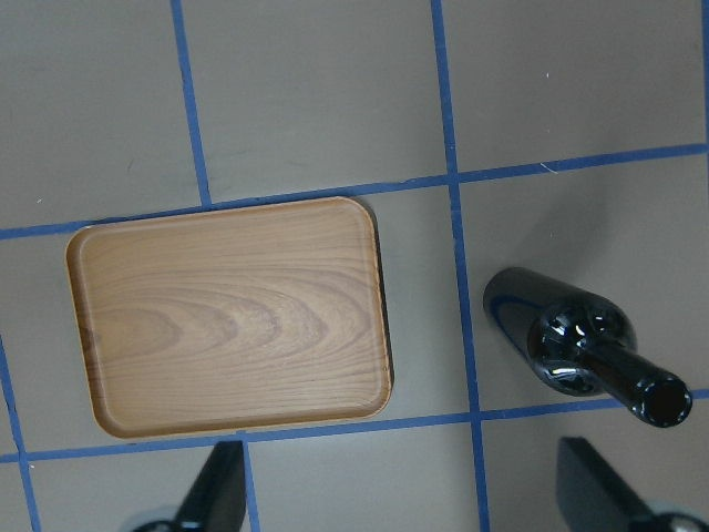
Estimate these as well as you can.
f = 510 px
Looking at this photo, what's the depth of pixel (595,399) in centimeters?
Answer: 51.7 centimetres
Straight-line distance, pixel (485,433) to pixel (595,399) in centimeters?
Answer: 11.5 centimetres
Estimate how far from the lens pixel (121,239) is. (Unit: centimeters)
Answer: 51.8 centimetres
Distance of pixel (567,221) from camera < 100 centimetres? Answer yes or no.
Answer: yes
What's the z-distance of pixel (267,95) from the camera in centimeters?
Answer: 49.5 centimetres
